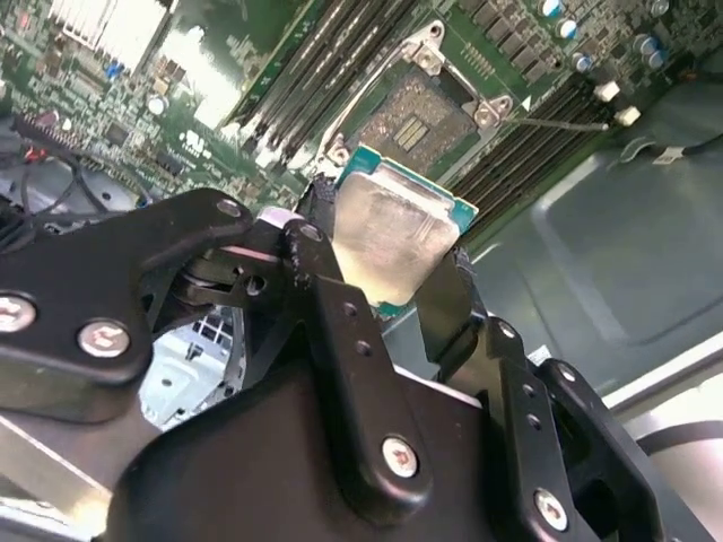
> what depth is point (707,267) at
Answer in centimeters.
17.9 centimeters
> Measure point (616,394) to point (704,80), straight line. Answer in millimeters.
177 millimeters
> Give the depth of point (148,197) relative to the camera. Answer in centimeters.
26.9 centimeters
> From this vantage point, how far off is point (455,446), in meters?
0.078 meters
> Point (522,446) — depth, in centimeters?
7.6 centimeters
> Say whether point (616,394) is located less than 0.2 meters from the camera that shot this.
yes
